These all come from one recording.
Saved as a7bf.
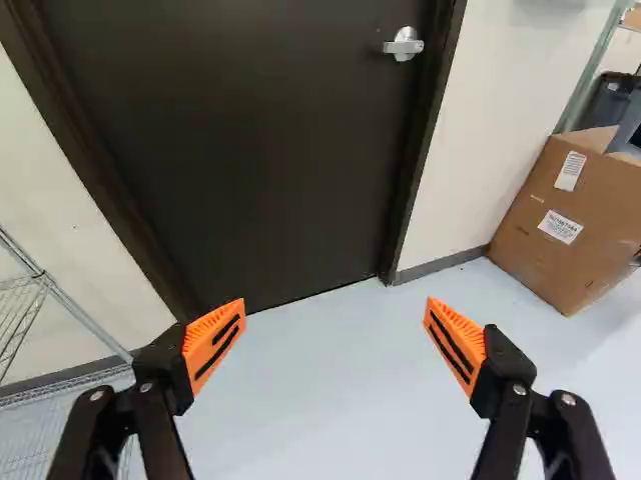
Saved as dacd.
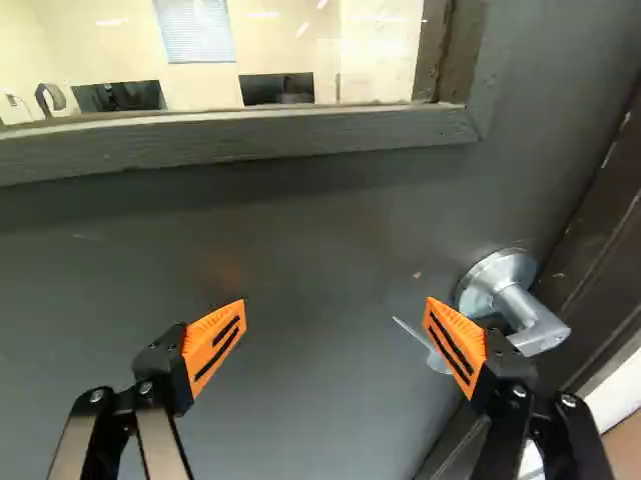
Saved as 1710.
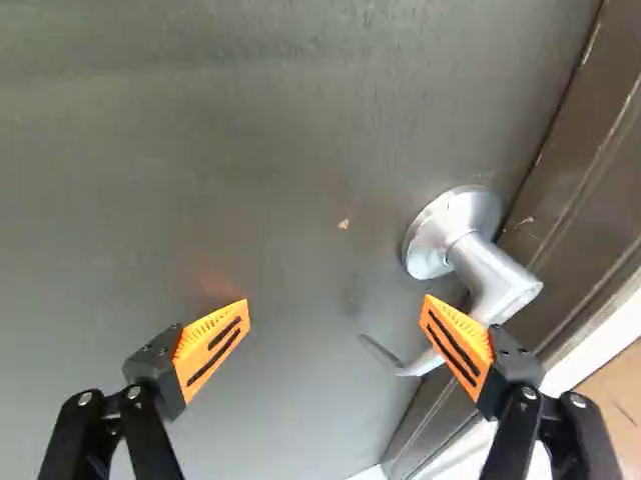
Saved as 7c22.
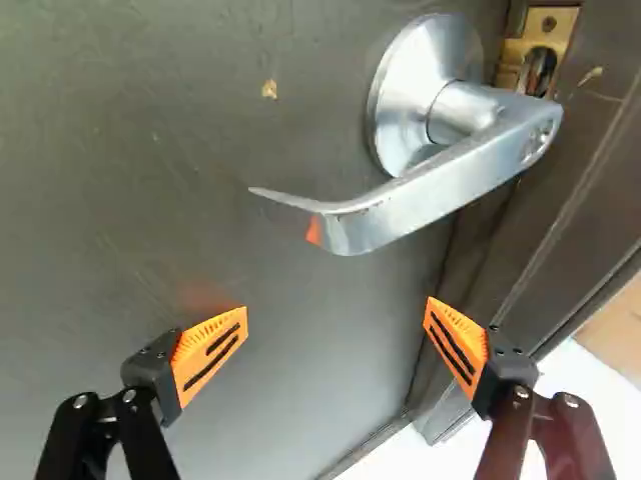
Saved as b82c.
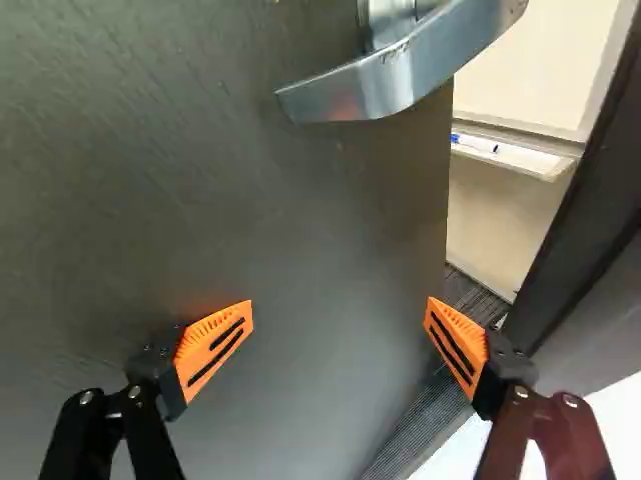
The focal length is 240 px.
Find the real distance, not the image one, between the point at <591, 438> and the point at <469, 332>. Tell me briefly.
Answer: roughly 60 millimeters
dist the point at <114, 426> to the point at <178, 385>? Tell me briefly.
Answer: Approximately 27 millimeters.
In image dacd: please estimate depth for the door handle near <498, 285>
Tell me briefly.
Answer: 227 millimeters or so.
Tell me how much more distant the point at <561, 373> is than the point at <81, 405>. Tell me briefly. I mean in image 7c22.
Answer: That's about 759 millimeters.
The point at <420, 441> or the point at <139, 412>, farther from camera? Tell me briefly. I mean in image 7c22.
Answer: The point at <420, 441> is farther.
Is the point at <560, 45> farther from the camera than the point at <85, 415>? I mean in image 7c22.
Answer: yes
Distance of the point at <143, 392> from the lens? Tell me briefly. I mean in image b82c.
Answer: Roughly 99 millimeters.
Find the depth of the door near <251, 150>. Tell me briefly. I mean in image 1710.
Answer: Around 112 millimeters.
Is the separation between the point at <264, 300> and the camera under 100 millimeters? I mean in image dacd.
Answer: no
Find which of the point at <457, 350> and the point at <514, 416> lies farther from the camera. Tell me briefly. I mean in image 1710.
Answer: Farther: the point at <457, 350>
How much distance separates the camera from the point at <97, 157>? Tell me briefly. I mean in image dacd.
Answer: Looks like 108 millimeters.
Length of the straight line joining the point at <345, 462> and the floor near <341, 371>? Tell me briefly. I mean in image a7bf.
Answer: Around 268 millimeters, point to point.
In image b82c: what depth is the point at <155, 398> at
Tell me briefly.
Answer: Roughly 101 millimeters.
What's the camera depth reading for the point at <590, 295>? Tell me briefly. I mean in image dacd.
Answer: 220 millimeters or so.
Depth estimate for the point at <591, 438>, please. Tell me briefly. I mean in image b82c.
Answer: 83 millimeters or so.
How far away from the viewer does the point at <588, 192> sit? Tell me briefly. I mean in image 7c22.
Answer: The camera is 144 millimeters from the point at <588, 192>.
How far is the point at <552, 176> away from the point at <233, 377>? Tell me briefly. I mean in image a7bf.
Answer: I get 1595 millimeters.
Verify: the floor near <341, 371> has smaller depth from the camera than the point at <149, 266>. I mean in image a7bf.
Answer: no
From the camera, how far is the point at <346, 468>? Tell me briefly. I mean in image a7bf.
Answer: About 704 millimeters.
